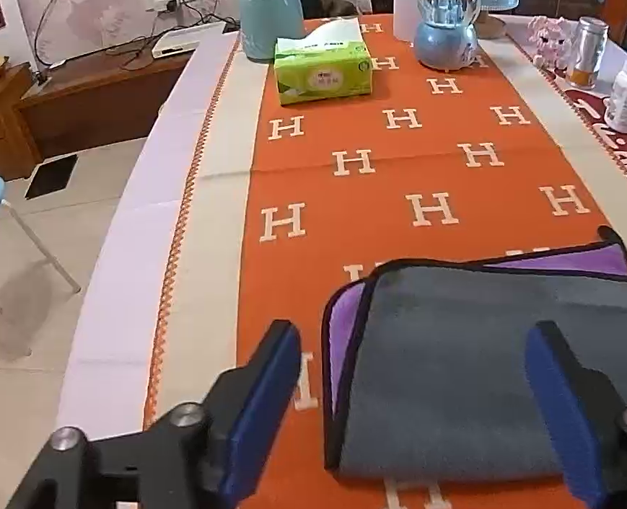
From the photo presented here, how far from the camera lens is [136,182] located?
1.735 feet

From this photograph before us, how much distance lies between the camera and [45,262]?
1.56 m

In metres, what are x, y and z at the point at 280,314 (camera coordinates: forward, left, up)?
(0.375, 0.029, -0.051)

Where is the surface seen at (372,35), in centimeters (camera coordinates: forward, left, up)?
(75.7, -9.8, 41.0)

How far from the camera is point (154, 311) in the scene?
1.291 ft

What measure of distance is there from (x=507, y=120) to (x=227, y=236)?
388 mm

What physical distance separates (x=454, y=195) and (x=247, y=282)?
22.9 cm

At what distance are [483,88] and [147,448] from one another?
651mm

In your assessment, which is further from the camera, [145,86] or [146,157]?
[145,86]

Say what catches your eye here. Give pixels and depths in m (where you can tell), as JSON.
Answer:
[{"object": "orange H-pattern runner", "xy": [402, 160], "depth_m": 0.494}, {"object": "blue jar", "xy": [272, 12], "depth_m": 0.645}, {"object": "snow globe", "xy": [447, 21], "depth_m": 0.588}, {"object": "green tissue box", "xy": [324, 70], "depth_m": 0.566}, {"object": "towel", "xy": [518, 363]}]

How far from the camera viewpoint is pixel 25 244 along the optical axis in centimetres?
165.7

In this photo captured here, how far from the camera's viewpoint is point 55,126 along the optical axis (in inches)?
76.18

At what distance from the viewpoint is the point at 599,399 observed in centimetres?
7.1

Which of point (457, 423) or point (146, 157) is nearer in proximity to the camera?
point (457, 423)

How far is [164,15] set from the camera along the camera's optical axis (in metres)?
1.92

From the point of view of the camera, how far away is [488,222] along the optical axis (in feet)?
1.36

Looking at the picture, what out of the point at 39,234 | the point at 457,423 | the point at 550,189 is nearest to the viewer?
the point at 457,423

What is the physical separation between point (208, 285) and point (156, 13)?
2.07 m
